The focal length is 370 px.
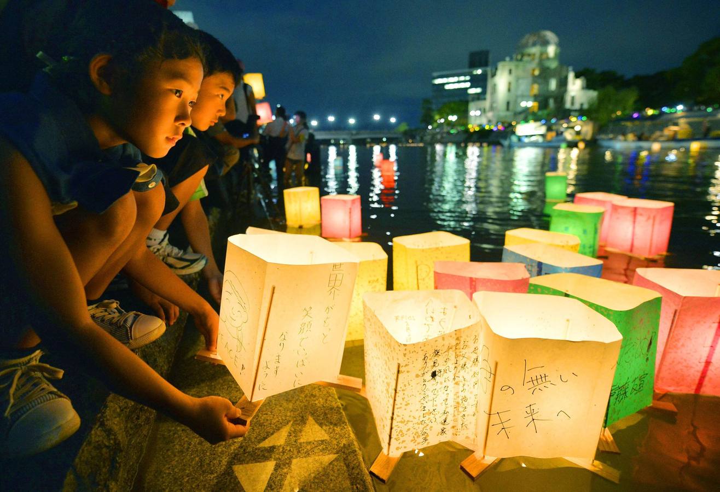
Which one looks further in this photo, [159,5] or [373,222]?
[373,222]

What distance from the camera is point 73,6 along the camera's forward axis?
0.95 metres

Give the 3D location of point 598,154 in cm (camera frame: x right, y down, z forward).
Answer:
(1454, -556, 2266)

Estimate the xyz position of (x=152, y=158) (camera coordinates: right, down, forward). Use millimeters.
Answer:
(-1227, -517, 2201)

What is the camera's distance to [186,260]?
236 cm

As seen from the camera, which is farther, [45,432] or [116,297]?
[116,297]

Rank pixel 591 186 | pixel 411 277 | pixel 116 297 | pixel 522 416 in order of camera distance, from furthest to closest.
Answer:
pixel 591 186 → pixel 411 277 → pixel 116 297 → pixel 522 416

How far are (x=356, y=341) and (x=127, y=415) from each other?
1401 mm

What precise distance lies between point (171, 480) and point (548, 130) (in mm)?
59671

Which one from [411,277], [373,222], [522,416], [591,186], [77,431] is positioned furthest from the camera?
[591,186]

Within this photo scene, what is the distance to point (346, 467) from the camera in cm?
150

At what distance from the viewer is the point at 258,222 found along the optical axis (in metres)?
5.54

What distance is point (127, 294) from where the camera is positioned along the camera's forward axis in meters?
2.12

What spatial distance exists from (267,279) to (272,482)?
780 mm

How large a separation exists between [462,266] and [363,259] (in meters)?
0.58

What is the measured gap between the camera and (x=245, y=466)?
4.86ft

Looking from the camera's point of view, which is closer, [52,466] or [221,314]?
[52,466]

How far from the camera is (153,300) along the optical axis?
6.53 feet

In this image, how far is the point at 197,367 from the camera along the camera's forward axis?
2.10 metres

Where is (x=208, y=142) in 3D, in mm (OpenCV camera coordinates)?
(-1189, -812, 2908)

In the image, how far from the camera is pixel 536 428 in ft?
4.64

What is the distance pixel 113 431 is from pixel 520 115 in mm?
72974

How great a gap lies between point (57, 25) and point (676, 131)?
50.1 meters
